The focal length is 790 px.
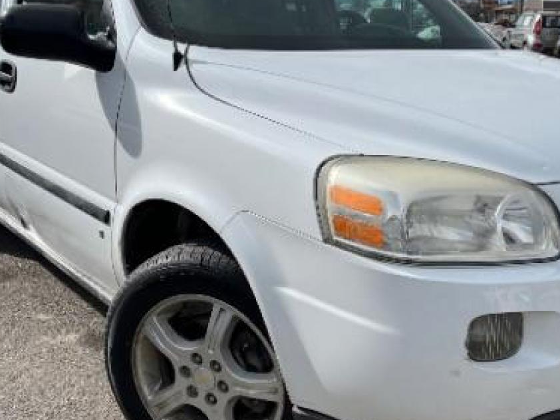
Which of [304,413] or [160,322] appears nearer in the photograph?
[304,413]

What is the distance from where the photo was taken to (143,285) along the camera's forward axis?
2366 millimetres

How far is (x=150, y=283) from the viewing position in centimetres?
235

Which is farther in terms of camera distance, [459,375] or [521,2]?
[521,2]

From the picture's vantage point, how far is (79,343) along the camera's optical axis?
3.48 meters

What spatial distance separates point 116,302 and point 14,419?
0.74 meters

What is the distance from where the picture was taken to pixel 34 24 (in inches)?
98.8

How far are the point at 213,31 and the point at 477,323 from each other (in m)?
1.41

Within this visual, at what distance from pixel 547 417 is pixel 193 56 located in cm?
146

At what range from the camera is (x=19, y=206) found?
3513mm

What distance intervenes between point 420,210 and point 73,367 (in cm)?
198

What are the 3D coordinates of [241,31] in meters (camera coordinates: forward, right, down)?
(2.69, -0.13, -0.60)

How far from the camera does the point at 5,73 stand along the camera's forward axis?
3390 millimetres

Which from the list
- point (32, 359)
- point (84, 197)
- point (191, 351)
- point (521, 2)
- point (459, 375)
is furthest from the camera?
point (521, 2)

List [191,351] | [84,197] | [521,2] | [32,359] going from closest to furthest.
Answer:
1. [191,351]
2. [84,197]
3. [32,359]
4. [521,2]

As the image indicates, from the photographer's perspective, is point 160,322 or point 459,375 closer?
point 459,375

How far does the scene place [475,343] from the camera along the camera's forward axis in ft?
5.71

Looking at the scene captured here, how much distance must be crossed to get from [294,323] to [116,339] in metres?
0.77

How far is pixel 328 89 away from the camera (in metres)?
2.20

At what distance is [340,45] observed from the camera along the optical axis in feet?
9.16

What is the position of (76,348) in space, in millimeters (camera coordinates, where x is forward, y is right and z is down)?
(3439, -852, 581)

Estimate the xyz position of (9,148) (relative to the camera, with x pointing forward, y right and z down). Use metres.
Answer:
(3.43, -1.13, -0.26)

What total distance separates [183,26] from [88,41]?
0.99 feet
